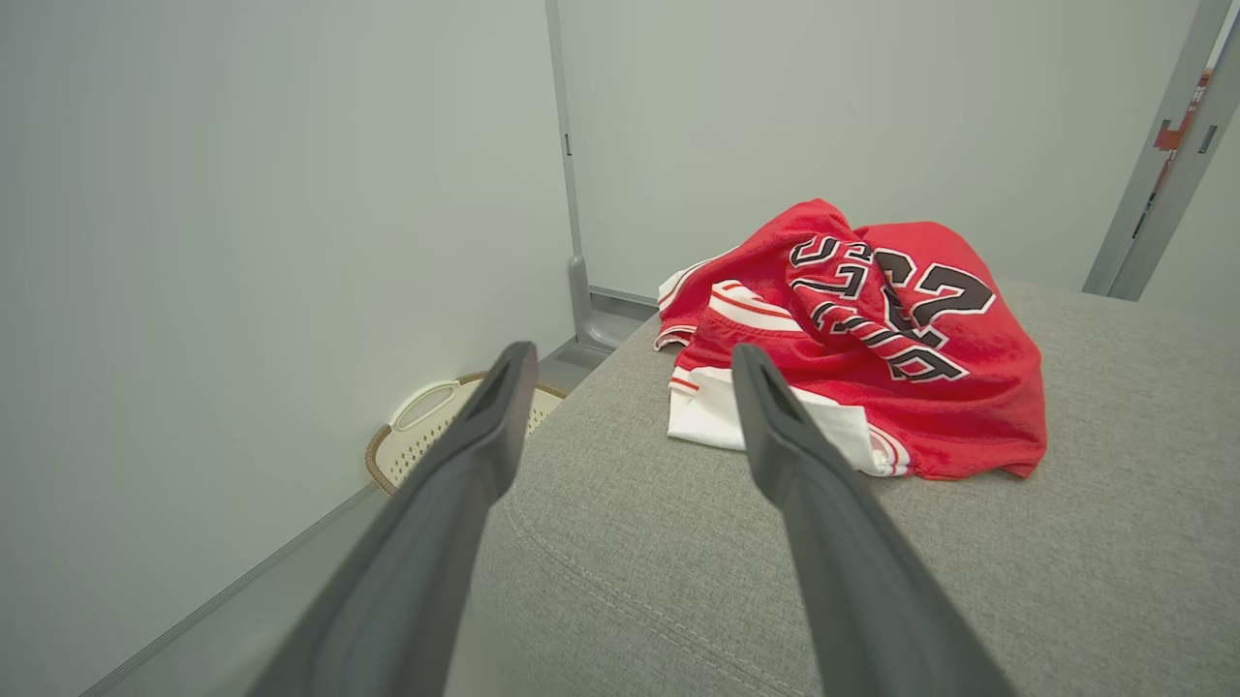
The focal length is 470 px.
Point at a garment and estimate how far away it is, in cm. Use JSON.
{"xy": [871, 340], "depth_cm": 29.5}
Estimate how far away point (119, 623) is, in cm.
42.8
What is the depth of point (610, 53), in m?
0.88
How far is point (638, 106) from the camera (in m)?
0.90
